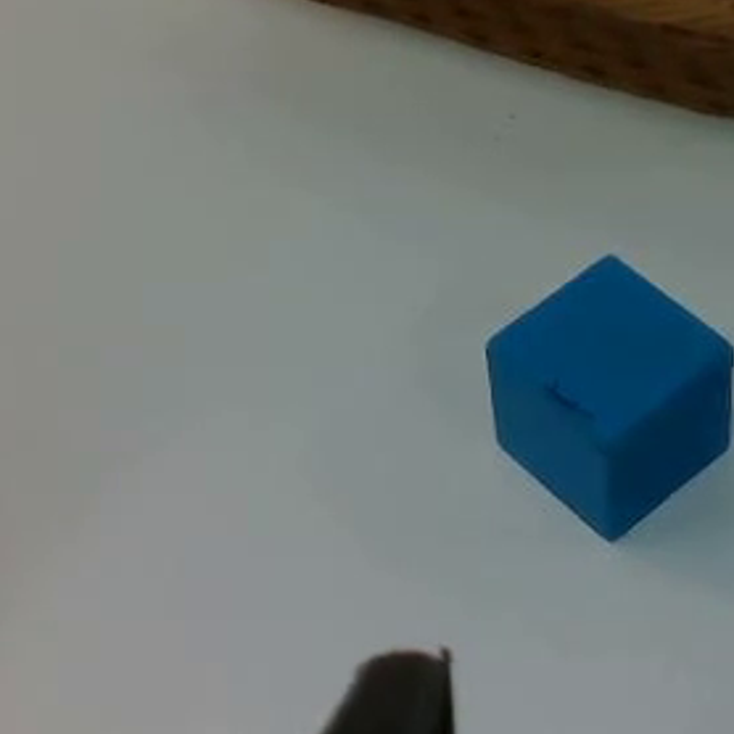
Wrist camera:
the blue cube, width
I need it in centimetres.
6.7 cm

